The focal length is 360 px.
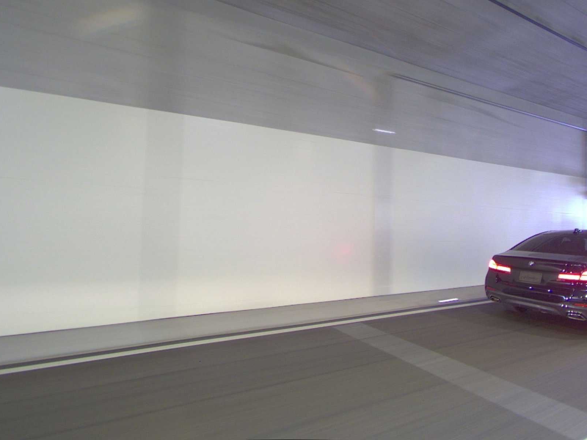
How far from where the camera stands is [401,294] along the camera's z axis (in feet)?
24.7

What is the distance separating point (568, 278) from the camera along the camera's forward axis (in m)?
4.52

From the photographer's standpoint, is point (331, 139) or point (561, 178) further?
point (561, 178)

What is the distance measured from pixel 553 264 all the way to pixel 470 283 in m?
1.07

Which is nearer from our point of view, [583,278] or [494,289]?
[583,278]

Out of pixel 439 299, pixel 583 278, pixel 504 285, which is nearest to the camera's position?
pixel 583 278

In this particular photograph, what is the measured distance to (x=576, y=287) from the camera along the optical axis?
438 centimetres

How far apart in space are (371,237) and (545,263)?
126 inches

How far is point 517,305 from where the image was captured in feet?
15.7

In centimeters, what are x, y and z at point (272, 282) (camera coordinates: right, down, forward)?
(-36, 104, 628)

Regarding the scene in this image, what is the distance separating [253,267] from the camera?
20.0 feet

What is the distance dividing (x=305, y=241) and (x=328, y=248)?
55 cm

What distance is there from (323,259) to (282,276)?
0.90m

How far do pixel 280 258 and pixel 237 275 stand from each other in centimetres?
84

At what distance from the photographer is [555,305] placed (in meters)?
4.36

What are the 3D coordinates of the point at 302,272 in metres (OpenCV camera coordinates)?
(0.17, 0.93, 6.58)

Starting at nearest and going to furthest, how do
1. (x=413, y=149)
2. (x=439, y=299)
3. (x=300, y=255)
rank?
(x=300, y=255), (x=439, y=299), (x=413, y=149)

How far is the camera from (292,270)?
6.48 meters

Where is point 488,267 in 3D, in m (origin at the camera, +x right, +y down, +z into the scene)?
(2.80, 0.65, 5.19)

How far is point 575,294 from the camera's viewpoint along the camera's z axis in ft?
14.4

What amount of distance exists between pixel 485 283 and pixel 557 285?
849 millimetres

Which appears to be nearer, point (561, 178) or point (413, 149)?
point (413, 149)

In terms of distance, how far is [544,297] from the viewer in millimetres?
4547
